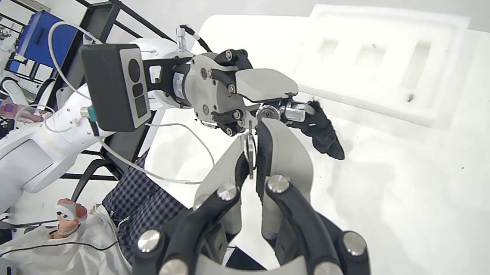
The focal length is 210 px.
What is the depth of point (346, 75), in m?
0.421
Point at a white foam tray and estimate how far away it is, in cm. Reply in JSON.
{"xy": [387, 61], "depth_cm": 39.1}
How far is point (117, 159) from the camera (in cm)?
115.7
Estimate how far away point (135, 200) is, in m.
0.763
